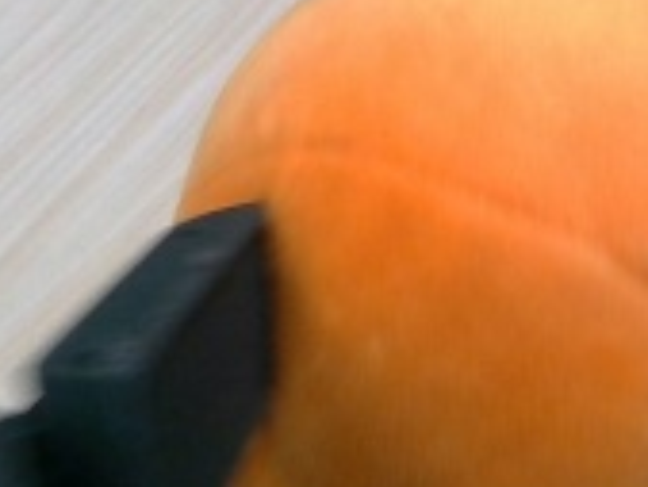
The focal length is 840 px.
Roughly how much farther back than the spot at pixel <304, 251> is the spot at pixel <17, 312>?
1) 19.5 centimetres
2) 13.6 centimetres
2)
What's the camera's distance to the orange plush ball @ <584, 316>?
1) 7.7 centimetres
2) 15.1 centimetres
1)
How far is the spot at pixel <339, 293> from me, looking through this camera?
1) 8.7 centimetres
2) 5.8 centimetres
1)
The spot at pixel <381, 350> closer than 12 centimetres to the lens?
1) No
2) Yes
2)
camera to the spot at pixel <320, 208> distance pls
1) 34.3 centimetres
2) 4.5 centimetres
3) 17.4 centimetres
4) 8.8 centimetres
4)
